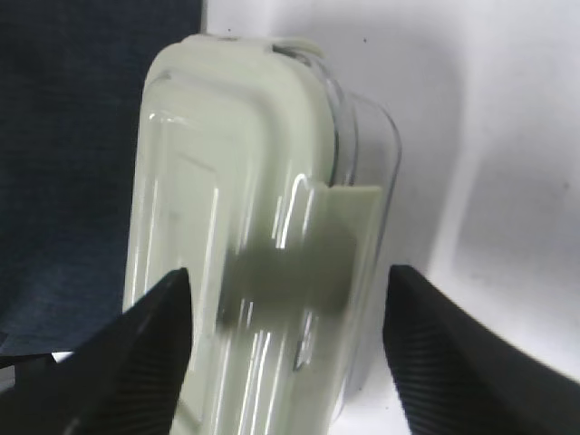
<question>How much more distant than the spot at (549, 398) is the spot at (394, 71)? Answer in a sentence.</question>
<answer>The spot at (394, 71) sits deeper in the scene than the spot at (549, 398), by 0.091 m.</answer>
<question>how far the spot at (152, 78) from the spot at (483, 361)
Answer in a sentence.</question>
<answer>Between the spot at (152, 78) and the spot at (483, 361), the distance is 0.144 m.</answer>
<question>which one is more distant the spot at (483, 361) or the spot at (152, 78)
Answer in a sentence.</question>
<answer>Between the spot at (483, 361) and the spot at (152, 78), the one lying at greater depth is the spot at (152, 78).</answer>
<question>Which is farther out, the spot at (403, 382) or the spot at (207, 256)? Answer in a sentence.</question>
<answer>Between the spot at (207, 256) and the spot at (403, 382), the one that lies farther from the camera is the spot at (207, 256).</answer>
